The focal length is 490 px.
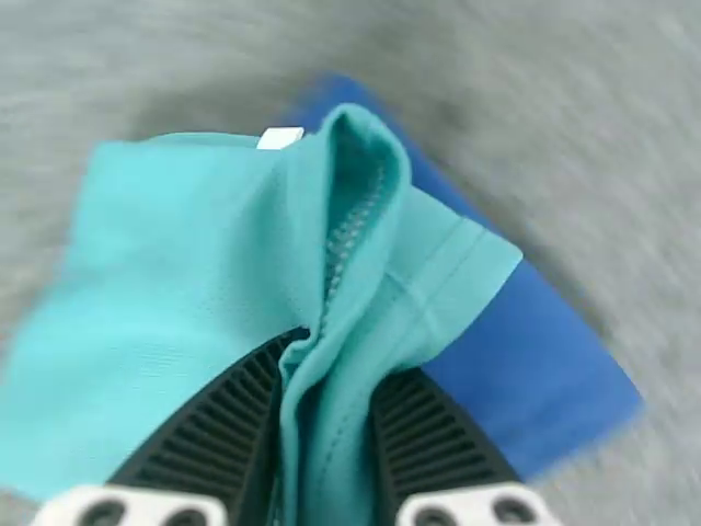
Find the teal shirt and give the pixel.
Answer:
[186,252]

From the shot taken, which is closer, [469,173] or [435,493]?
[435,493]

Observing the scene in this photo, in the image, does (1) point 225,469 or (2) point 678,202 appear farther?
(2) point 678,202

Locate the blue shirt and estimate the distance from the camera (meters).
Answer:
(526, 362), 0.193 meters

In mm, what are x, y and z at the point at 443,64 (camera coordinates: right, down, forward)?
(36, -88, 218)

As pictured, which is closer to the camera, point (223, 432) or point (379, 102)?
point (223, 432)

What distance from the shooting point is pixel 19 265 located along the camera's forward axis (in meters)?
0.223

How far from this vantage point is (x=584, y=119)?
21.7cm

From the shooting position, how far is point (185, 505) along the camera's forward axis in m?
0.073

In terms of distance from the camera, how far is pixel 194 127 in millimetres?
220

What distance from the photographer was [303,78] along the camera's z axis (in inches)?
8.62

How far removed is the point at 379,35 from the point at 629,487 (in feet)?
0.746

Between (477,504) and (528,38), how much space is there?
0.204 metres

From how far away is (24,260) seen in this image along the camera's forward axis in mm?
223

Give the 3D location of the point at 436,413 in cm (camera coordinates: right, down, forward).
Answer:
(1.5, 3.0, 9.9)

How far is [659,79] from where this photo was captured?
21.6cm

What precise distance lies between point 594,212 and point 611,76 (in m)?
0.060

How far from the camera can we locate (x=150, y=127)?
221 millimetres

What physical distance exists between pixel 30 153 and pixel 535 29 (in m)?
0.231
